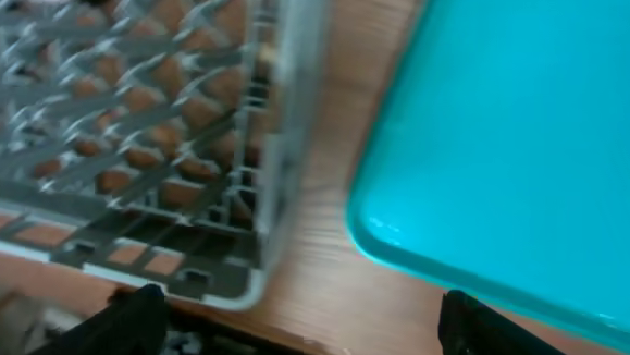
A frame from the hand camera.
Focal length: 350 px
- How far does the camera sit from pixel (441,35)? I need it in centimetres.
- Estimated at 26.2 centimetres.
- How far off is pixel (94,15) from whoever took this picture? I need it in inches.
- Depth: 11.0 inches.
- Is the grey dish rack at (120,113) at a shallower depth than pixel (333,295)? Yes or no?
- yes
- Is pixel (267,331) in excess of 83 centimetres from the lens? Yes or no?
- no
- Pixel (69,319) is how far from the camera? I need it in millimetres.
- Approximately 426 millimetres.
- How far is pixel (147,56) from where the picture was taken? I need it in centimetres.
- Around 28.5 centimetres.
